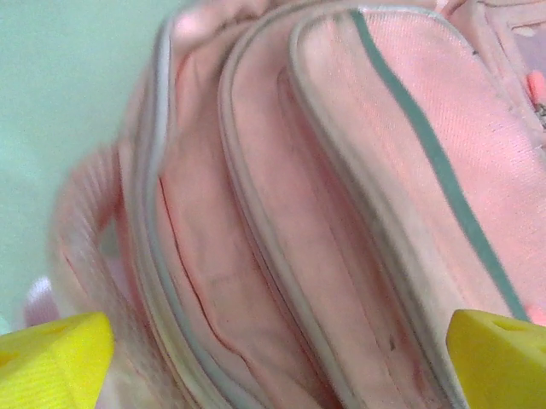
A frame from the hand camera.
What's the 3D distance the surface at (16, 68) to the surface at (149, 27)? No need to be exact.
About 0.07 m.
Please give distance of the surface at (381, 291) from the surface at (263, 269). No need to be exact.
About 0.05 m.
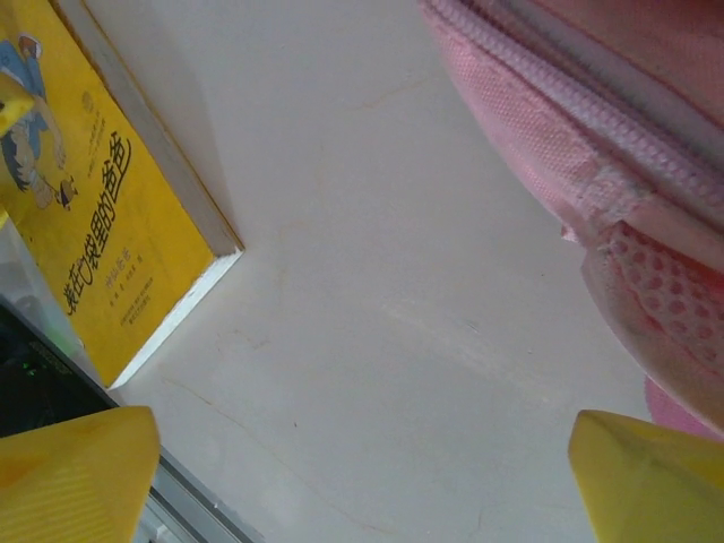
What's the 3D distance the surface at (121, 277) to the surface at (135, 119)? No need to be exact.
About 0.08 m.
Please give distance of the surface at (250, 322) from the surface at (535, 385). No need to be exact.
About 0.13 m.
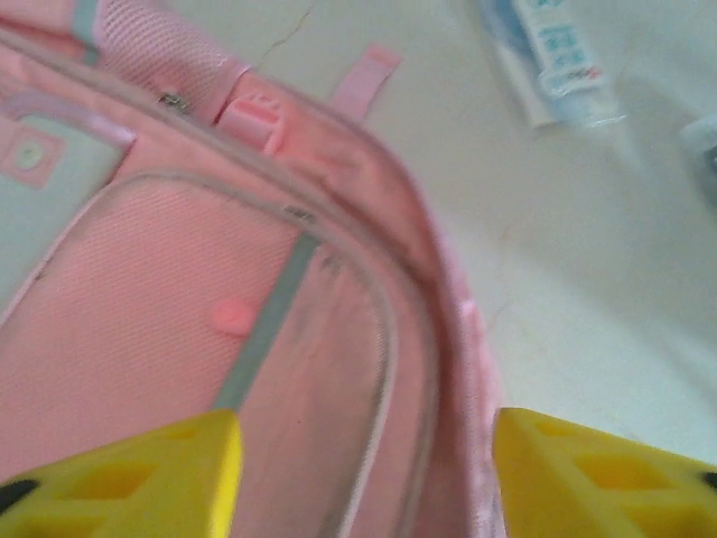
What's the 3D distance the surface at (346, 349) to the surface at (231, 33)? No need to be exact.
About 0.25 m.
Please give distance of the surface at (688, 391) from the surface at (286, 349). No need to be exact.
About 0.26 m.
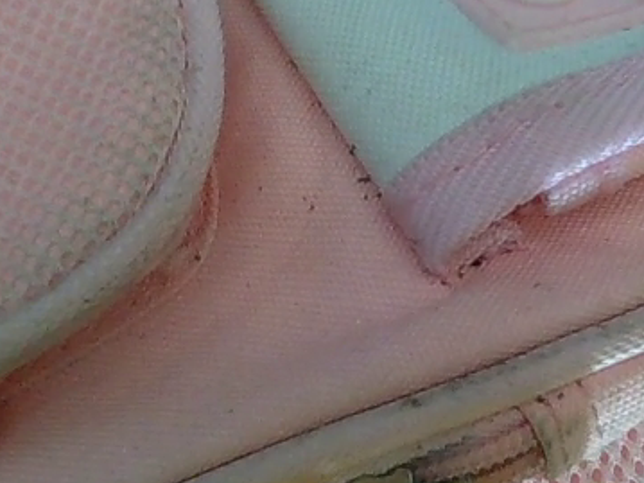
What's the 3D distance the surface at (591, 413) to the surface at (307, 381)? No need to be exact.
About 0.03 m.
Please give distance of the surface at (366, 266) from the surface at (592, 273). No need to be exact.
About 0.03 m.
